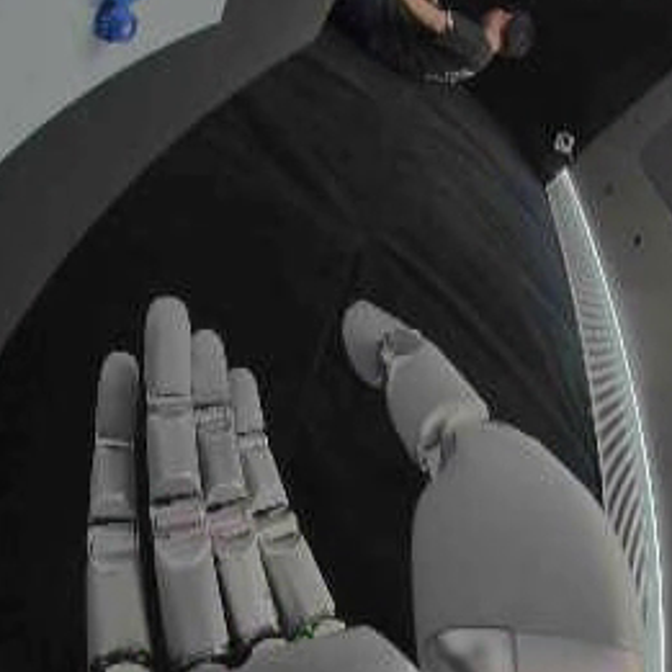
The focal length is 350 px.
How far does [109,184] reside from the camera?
10.90 inches

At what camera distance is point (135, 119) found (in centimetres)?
26.7

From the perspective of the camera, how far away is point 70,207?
0.231m

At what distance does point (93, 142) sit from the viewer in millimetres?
224

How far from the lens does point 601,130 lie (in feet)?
8.329

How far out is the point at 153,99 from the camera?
278 millimetres
